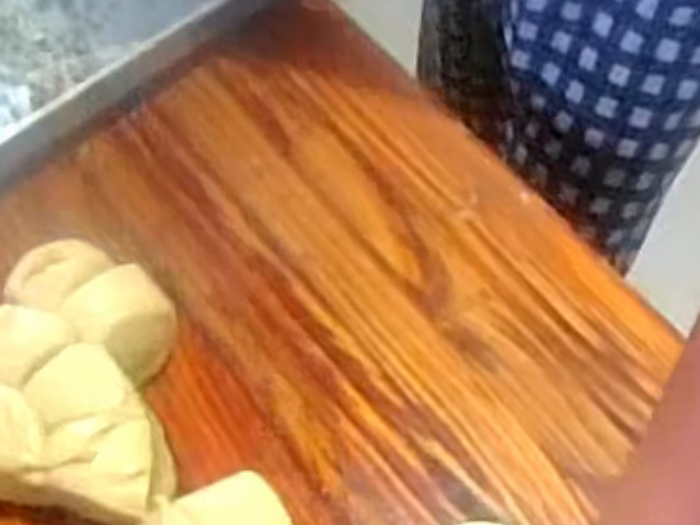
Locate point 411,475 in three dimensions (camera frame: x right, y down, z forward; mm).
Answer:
(34, 117, 575)

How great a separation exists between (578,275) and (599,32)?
0.204m

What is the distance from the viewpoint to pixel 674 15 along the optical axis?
729mm

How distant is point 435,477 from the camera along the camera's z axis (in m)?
0.573

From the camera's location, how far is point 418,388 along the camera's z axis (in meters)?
0.607

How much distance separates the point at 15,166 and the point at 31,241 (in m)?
0.054

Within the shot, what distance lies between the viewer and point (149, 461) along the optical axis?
0.525 meters

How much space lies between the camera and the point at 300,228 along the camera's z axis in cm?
68.0

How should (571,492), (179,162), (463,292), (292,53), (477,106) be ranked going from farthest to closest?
(477,106) > (292,53) > (179,162) > (463,292) > (571,492)

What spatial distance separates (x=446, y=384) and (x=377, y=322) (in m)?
0.058

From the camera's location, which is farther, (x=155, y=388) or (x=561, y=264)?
(x=561, y=264)

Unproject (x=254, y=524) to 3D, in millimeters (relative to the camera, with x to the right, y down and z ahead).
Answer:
(-47, 130, 518)

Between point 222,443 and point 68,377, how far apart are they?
0.299ft

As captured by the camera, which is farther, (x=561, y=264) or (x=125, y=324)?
(x=561, y=264)

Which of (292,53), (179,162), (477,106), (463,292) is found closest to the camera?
(463,292)

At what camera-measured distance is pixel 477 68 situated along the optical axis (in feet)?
3.242

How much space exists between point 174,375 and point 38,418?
88mm

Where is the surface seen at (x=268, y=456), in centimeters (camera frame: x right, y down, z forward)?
(-4.5, 10.7, 57.7)

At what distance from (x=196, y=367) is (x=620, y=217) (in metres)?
0.394

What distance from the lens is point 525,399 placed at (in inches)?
23.78

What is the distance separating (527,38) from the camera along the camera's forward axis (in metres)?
0.792

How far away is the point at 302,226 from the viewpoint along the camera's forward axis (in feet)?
2.237

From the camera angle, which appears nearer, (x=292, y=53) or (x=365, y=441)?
(x=365, y=441)
